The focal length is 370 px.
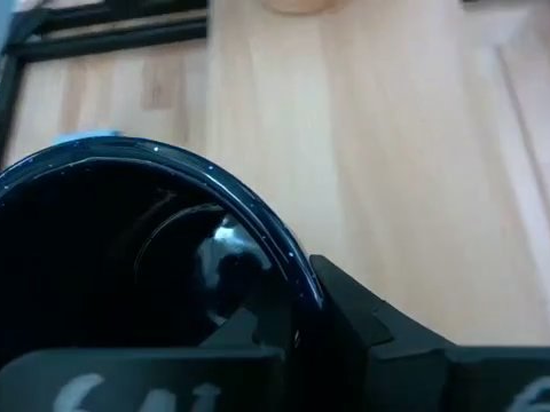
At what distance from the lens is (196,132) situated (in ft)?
1.426

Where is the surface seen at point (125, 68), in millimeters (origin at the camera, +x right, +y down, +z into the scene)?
(-196, -181, 481)

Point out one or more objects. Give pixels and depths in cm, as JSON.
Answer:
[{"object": "black mug", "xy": [114, 287], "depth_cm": 13.9}]

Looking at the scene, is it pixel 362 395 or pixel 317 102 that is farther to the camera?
pixel 317 102

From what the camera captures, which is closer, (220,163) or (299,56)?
(220,163)

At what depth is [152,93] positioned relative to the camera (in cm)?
46.1

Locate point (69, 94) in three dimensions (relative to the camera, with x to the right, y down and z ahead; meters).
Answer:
(-0.270, -0.146, 0.477)

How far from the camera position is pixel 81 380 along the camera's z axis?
36 millimetres

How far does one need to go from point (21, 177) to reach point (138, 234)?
53 mm

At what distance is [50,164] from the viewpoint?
0.089 meters

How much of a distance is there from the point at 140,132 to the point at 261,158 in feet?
0.836

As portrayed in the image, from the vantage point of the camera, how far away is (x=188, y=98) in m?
0.452

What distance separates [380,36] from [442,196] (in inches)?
5.19

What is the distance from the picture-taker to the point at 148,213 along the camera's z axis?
0.441ft

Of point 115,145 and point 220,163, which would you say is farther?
point 220,163

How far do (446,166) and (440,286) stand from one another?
0.073 metres

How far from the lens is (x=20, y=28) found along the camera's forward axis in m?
0.503

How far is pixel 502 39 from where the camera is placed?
0.423m
